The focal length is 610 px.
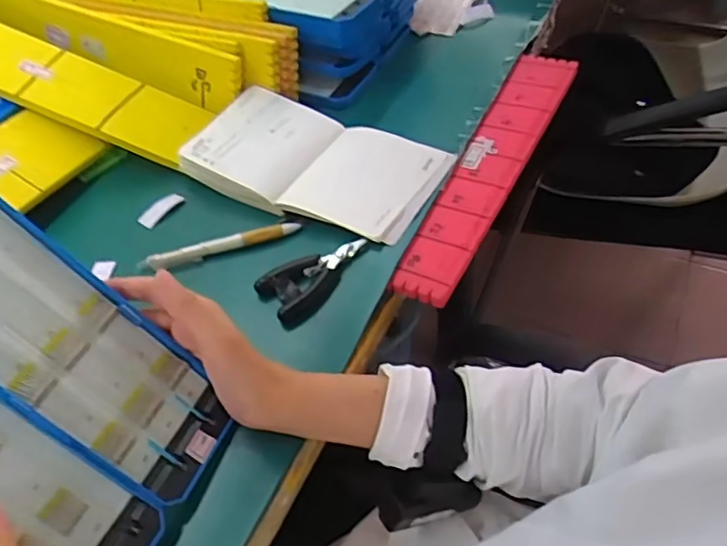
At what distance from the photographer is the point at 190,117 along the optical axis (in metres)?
0.658

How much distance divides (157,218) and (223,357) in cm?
26.5

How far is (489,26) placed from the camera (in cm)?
75.2

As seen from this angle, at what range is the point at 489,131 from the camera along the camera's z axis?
60.5 centimetres

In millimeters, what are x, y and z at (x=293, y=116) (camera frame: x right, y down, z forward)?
(-73, -163, 632)

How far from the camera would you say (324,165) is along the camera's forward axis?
23.55 inches

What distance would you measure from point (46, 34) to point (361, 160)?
0.431m

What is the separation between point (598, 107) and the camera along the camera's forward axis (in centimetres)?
112.1

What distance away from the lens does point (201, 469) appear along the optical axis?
405 mm

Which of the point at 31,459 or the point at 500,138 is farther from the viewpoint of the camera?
the point at 500,138

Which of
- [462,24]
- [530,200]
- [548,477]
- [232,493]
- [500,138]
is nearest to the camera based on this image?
[548,477]

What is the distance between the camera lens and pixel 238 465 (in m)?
0.530

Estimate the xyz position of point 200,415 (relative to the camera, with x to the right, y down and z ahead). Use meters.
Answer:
(-0.112, 0.098, 0.417)

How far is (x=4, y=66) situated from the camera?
2.078 ft

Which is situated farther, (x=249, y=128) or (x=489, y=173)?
(x=249, y=128)

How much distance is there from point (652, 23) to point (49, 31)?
6.973 feet

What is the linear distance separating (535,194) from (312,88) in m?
0.423

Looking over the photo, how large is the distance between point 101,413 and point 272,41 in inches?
16.94

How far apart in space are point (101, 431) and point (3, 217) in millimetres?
144

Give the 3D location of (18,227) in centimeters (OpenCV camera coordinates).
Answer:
(-21.3, -2.8, 37.6)

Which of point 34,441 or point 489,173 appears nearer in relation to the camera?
point 34,441

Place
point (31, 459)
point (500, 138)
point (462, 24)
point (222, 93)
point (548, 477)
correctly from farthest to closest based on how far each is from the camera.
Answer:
point (462, 24)
point (222, 93)
point (500, 138)
point (548, 477)
point (31, 459)

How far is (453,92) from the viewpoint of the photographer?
2.561ft
